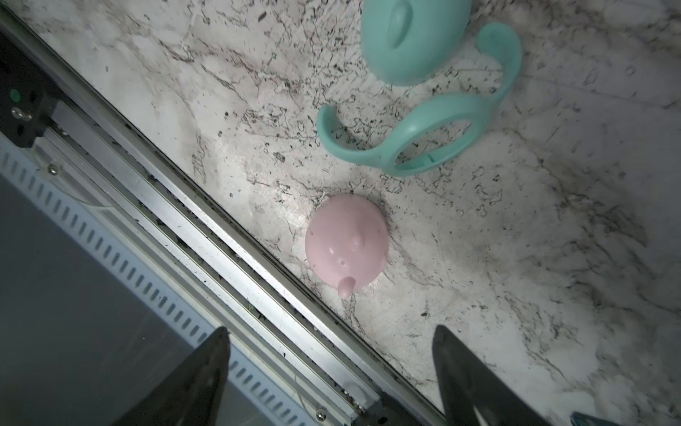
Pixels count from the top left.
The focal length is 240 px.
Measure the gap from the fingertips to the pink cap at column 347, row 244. roughly 7 cm
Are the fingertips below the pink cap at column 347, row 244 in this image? yes
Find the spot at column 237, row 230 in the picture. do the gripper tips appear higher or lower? lower
